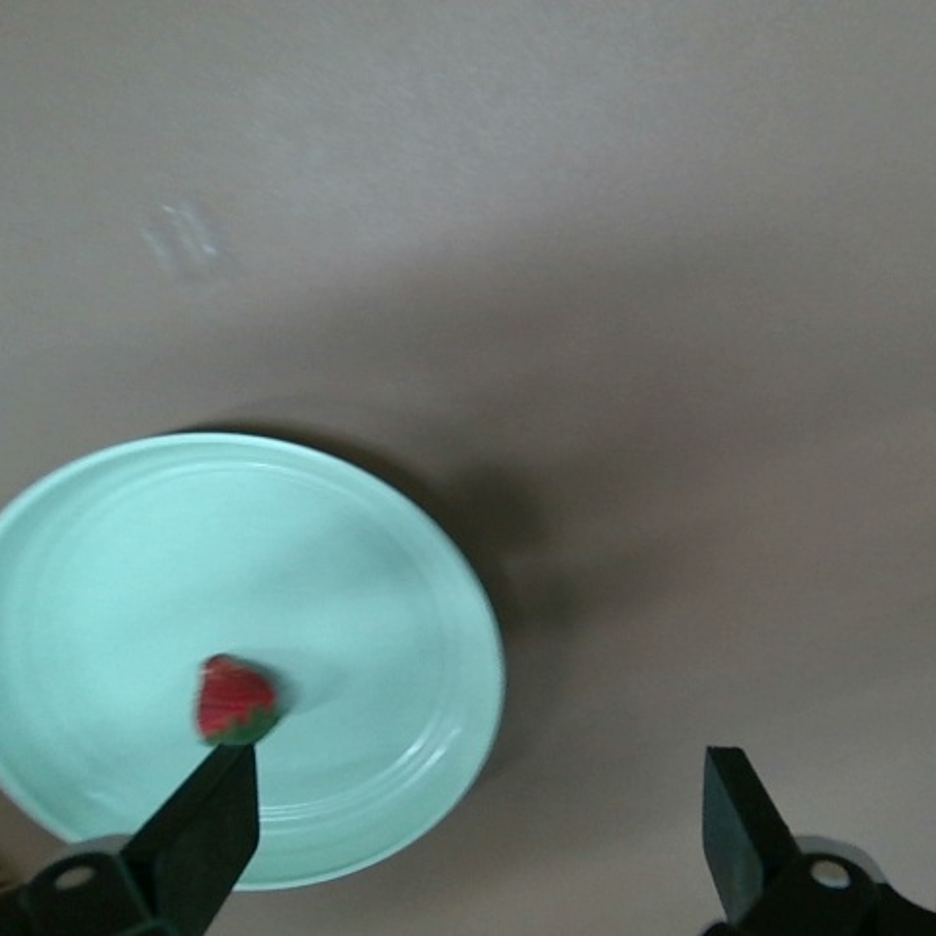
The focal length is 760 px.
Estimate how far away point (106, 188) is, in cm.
24.6
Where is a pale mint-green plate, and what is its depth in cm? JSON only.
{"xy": [162, 554], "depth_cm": 28.5}
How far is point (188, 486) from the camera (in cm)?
27.5
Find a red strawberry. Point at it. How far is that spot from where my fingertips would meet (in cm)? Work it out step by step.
Where the fingertips would meet: at (483, 762), depth ≈ 16.4 cm
Red strawberry: at (236, 712), depth ≈ 28.2 cm
Ahead = object depth - fingertip depth = 28.2 - 16.4 = 11.8 cm
Right of the fingertips ≈ -10.0 cm
Down from the fingertips ≈ 2.6 cm
Total distance = sqrt(ahead^2 + right^2 + down^2) = sqrt(11.8^2 + (-10.0)^2 + 2.6^2) = 15.7 cm
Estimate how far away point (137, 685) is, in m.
0.301
